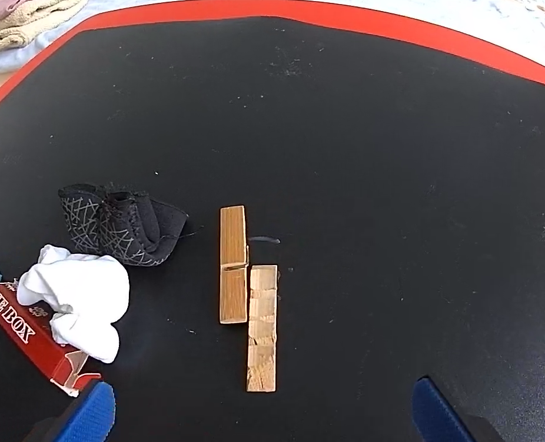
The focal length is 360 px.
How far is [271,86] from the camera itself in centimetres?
26.5

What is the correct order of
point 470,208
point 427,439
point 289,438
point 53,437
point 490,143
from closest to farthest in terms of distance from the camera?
1. point 53,437
2. point 427,439
3. point 289,438
4. point 470,208
5. point 490,143

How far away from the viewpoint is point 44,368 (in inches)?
5.20

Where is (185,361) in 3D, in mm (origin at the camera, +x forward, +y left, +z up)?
(148, 39, -61)

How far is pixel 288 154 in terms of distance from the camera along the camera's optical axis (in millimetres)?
218

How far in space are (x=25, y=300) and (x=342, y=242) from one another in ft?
0.532

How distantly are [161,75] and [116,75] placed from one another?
0.054m

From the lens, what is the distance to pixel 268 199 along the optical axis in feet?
0.650

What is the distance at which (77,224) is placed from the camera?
16.1 centimetres

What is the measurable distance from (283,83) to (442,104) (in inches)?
4.80

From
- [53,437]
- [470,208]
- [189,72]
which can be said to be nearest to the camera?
[53,437]

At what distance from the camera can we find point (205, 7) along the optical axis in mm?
391

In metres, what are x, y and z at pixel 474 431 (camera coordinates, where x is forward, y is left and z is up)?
(0.069, -0.052, -0.050)

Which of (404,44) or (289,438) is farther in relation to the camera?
(404,44)

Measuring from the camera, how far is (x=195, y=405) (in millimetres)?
135

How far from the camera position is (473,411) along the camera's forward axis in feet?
0.407

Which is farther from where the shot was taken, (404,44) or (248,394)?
(404,44)

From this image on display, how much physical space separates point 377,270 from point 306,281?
0.035m

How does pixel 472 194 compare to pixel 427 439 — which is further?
pixel 472 194

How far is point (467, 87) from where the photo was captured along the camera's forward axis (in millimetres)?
263

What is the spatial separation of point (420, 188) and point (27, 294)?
21.7 centimetres

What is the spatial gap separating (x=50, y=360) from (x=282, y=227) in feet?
0.432

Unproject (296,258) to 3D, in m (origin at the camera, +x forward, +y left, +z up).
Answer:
(0.175, -0.012, -0.018)
